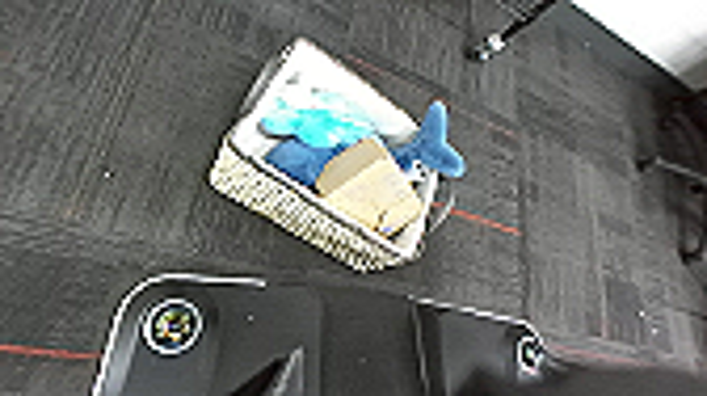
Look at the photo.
Operator: If you measured straight from the blue plush toy at pixel 431,141 to the basket at pixel 284,208 with a ruler, what would you get in cm? Say it as you would aloud.
Robot: Thirty-one centimetres
Operator: In terms of distance from the camera, by what margin does point 612,31 exceed the brown box at pixel 372,187 in cm? Say it as you would aloud.
Robot: Eighty-six centimetres
Operator: Which is closer to where the photo was taken from, point 608,56 or the basket at pixel 284,208?
Robot: The basket at pixel 284,208
Operator: camera to the blue plush toy at pixel 431,141 distance pls
In cm, please. Say it as you would aloud.
Robot: Seventy-four centimetres
Operator: how far away is the floor at pixel 94,128 from the camera in this shot
In cm, please. Say it as you would aloud.
Robot: Sixty-five centimetres
Operator: Taking point 191,179 as the reference, how far behind it is point 641,77 in depth in cm? Say it as you would aloud.
Robot: Ninety-nine centimetres
Operator: How far back from the lens is point 401,179 in cm? Say it as you would aloud.
Robot: Sixty-seven centimetres
Operator: Compute the depth of point 174,339 in camera coordinates. In cm, please. Say it as you would aloud.
Robot: Thirty-nine centimetres
